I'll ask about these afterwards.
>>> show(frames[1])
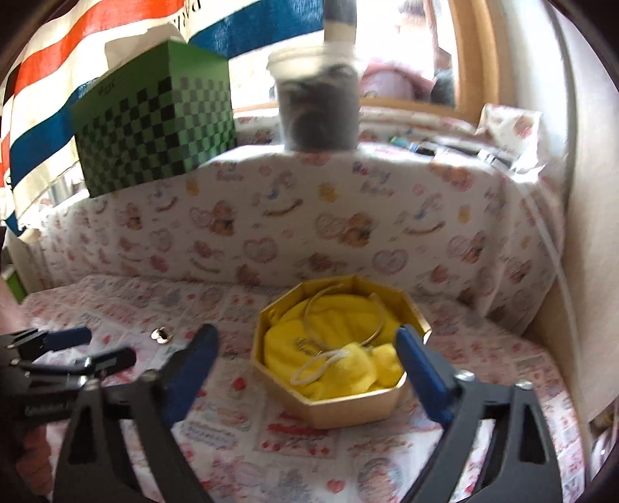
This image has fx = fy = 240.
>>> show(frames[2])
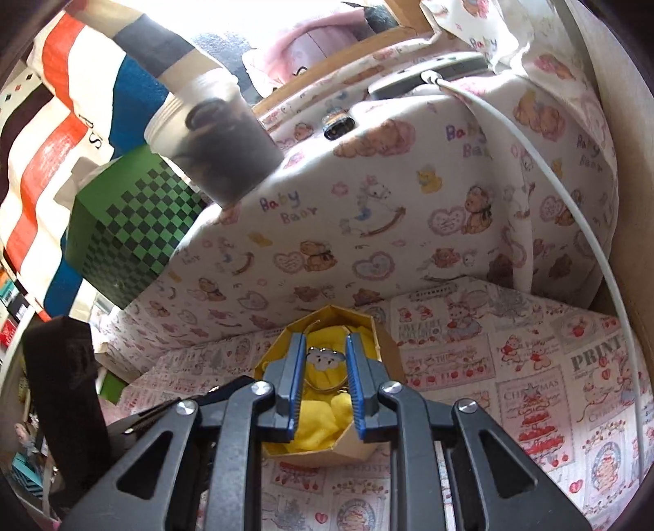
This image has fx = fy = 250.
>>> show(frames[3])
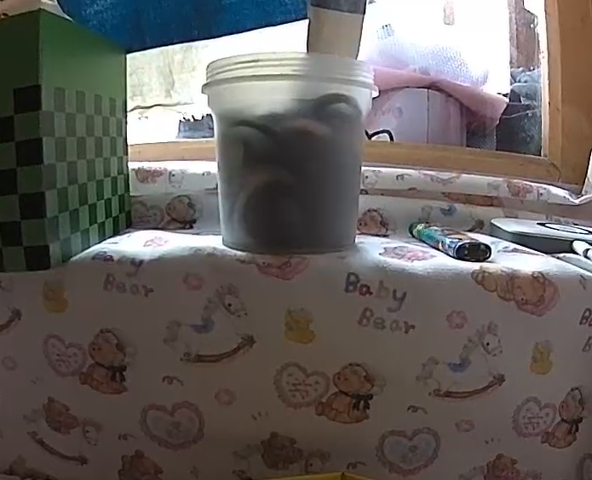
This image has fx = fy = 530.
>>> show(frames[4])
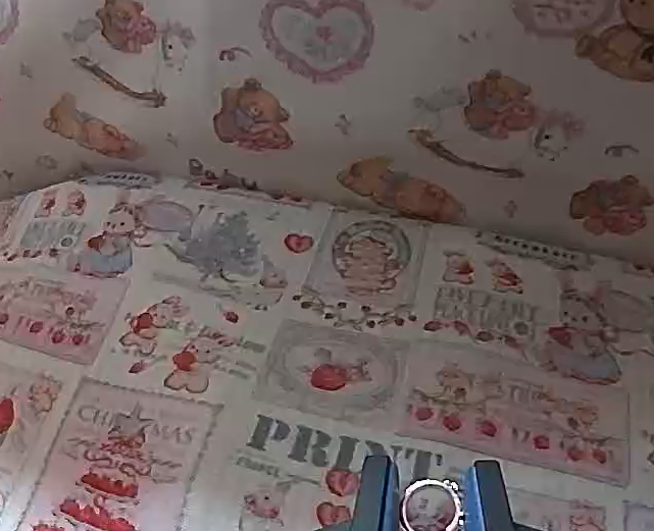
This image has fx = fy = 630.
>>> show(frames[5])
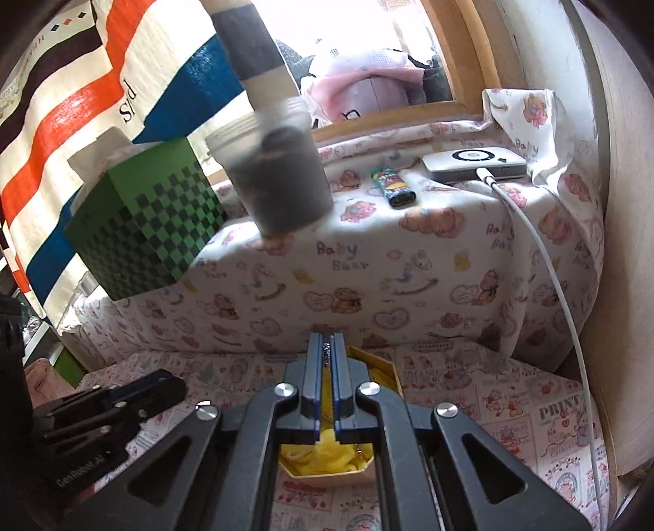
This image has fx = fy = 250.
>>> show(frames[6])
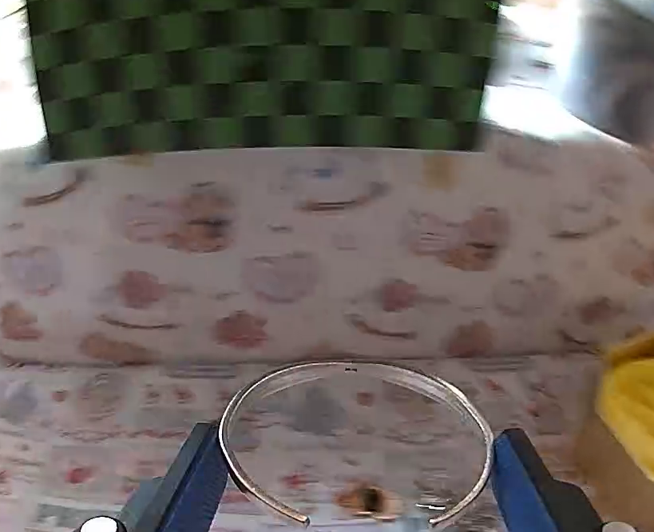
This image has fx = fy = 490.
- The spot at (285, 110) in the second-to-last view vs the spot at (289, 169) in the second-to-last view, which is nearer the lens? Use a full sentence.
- In the comparison between the spot at (285, 110) in the second-to-last view and the spot at (289, 169) in the second-to-last view, the closer to the camera is the spot at (285, 110) in the second-to-last view.
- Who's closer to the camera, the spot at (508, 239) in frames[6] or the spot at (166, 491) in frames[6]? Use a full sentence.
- Between the spot at (508, 239) in frames[6] and the spot at (166, 491) in frames[6], the one that comes first in depth is the spot at (166, 491) in frames[6].
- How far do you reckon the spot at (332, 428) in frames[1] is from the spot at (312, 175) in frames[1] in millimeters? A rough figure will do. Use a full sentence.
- The vector from the spot at (332, 428) in frames[1] to the spot at (312, 175) in frames[1] has a length of 192 mm.
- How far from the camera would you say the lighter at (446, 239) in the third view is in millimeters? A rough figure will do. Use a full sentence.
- The lighter at (446, 239) in the third view sits 285 mm from the camera.
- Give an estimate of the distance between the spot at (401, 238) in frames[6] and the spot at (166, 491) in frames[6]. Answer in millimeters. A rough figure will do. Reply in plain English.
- Straight-line distance, the spot at (401, 238) in frames[6] to the spot at (166, 491) in frames[6]: 170 mm.
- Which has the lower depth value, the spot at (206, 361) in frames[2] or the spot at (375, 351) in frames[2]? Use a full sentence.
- Looking at the spot at (206, 361) in frames[2] and the spot at (375, 351) in frames[2], what sits nearer the lens is the spot at (375, 351) in frames[2].
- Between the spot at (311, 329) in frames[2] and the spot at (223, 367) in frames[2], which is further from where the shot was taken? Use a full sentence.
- In terms of distance to the camera, between the spot at (223, 367) in frames[2] and the spot at (311, 329) in frames[2] the larger belongs to the spot at (223, 367) in frames[2].
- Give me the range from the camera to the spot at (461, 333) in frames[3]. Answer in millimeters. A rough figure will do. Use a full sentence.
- The distance from the camera to the spot at (461, 333) in frames[3] is 247 mm.
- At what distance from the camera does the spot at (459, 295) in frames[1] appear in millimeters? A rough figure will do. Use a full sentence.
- The distance from the camera to the spot at (459, 295) in frames[1] comes out to 239 mm.
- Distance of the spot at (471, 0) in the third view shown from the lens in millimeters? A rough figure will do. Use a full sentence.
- The camera is separated from the spot at (471, 0) in the third view shown by 445 mm.
